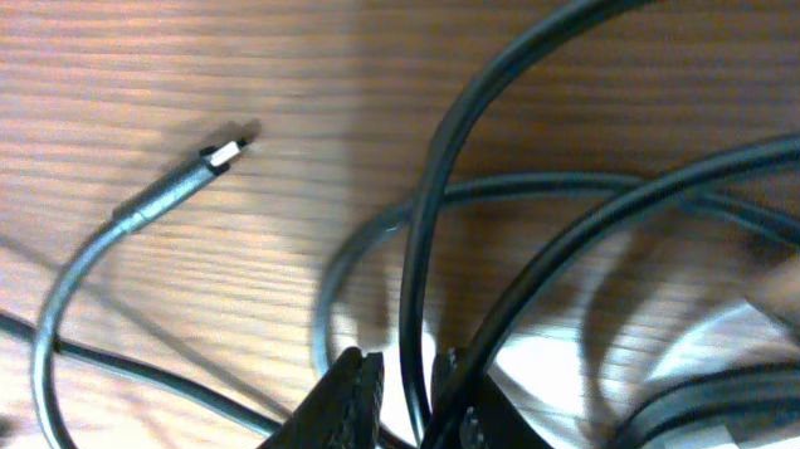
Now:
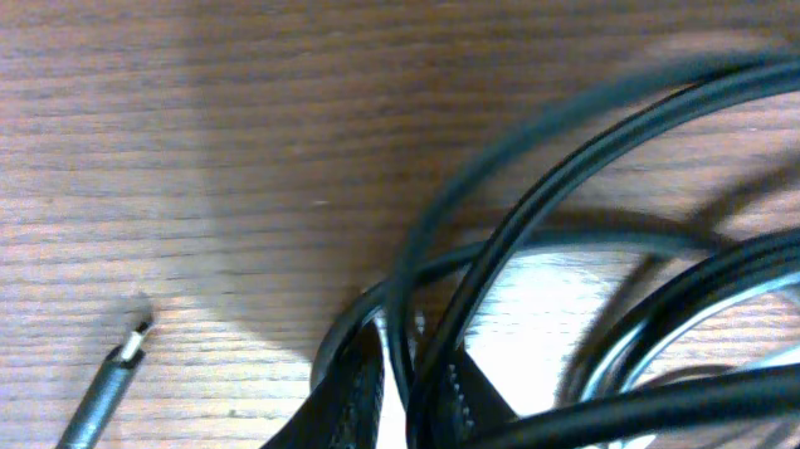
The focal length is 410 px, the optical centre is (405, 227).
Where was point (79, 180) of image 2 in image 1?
[98, 110]
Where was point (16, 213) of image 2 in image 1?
[52, 133]
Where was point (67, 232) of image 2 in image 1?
[87, 154]
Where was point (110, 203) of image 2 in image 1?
[120, 132]
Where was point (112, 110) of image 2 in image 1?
[125, 50]
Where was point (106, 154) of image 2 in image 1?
[119, 88]
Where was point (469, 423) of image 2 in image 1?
on the gripper
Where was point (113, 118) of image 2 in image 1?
[126, 58]
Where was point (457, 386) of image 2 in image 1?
on the gripper
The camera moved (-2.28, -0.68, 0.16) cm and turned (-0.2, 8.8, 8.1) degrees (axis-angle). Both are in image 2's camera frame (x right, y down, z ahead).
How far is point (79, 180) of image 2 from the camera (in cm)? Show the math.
Same point in image 1: (98, 110)
Lens distortion: small
Corrected for the turn = (98, 110) rotated by (0.2, -8.8, -8.1) degrees = (-31, 147)
Shift in x = -31 − 79 = -110 px
Pixels from centre = -31 − 405 = -436 px
Depth = (focal length × move right − pixels from centre × move ahead) / shift = (410 × (-2.28) − (-436) × 0.16) / (-110) = (-934.8 − (-69.76)) / (-110) = -865.04 / (-110) = 7.9 cm
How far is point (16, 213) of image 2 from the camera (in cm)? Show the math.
Same point in image 1: (52, 133)
Lens distortion: small
Corrected for the turn = (52, 133) rotated by (0.2, -8.8, -8.1) degrees = (-88, 180)
Shift in x = -88 − 16 = -104 px
Pixels from centre = -88 − 405 = -493 px
Depth = (focal length × move right − pixels from centre × move ahead) / shift = (410 × (-2.28) − (-493) × 0.16) / (-104) = (-934.8 − (-78.88)) / (-104) = -855.92 / (-104) = 8.2 cm
